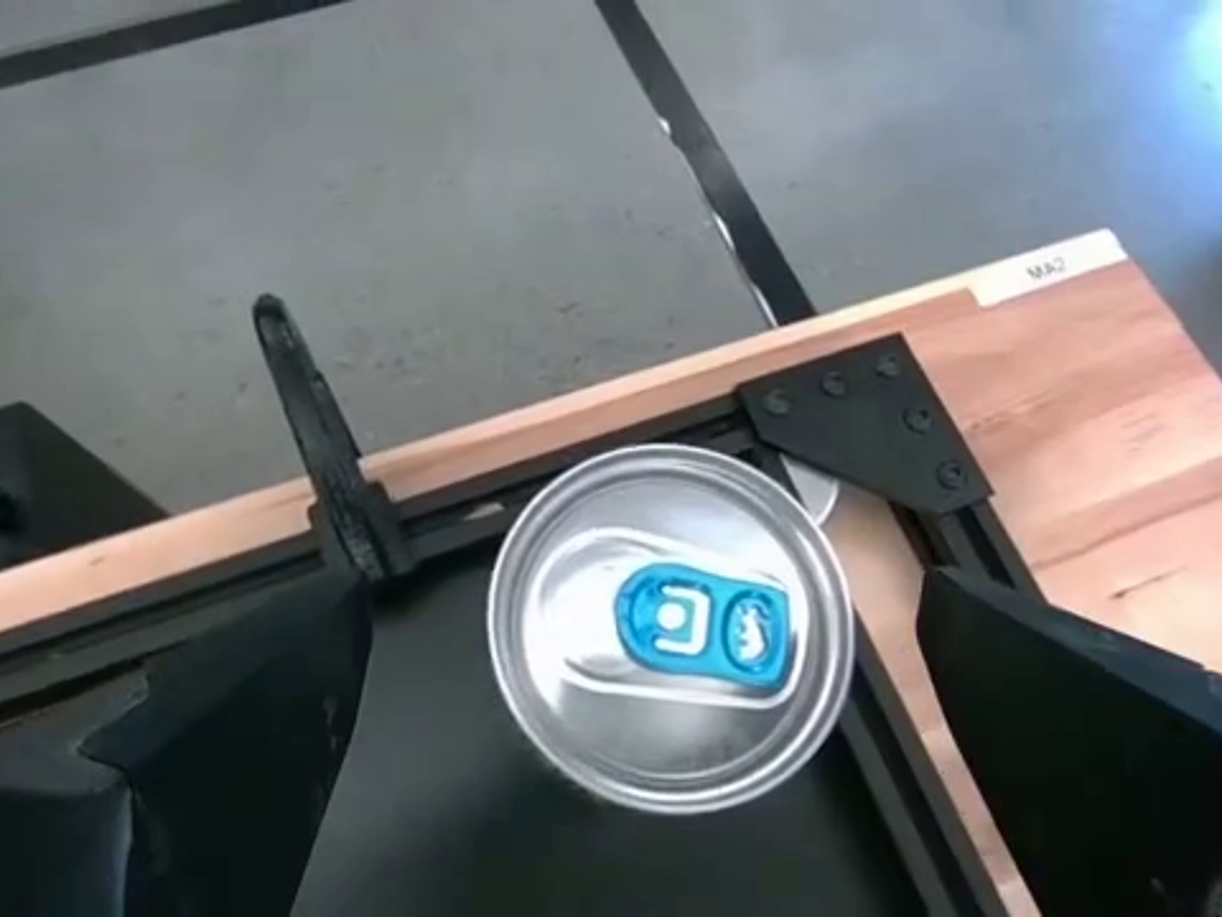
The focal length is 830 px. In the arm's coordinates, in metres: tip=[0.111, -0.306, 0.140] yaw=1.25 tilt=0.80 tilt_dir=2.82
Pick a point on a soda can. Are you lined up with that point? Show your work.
Soda can: at (675, 627)
Going straight down, the gripper lands at: (639, 620)
Error right in the image: about 0.005 m
Error up in the image: about -0.002 m
Image right, in the arm's axes = (cos(yaw), sin(yaw)) = (cos(1.25), sin(1.25)) = (0.315, 0.949)
Image up, in the arm's axes = (-sin(yaw), cos(yaw)) = (-0.949, 0.315)
Move = error right * image right + error up * image up = 0.005 * (0.315, 0.949) + (-0.002) * (-0.949, 0.315) = (0.003, 0.004) m
New position = tip + move = (0.111, -0.306) + (0.003, 0.004) = (0.114, -0.302) m
Length of the move = sqrt(0.003^2 + 0.004^2) = 0.005 m
Lined up (within 0.02 m)? 0.005 < 0.02, so yes
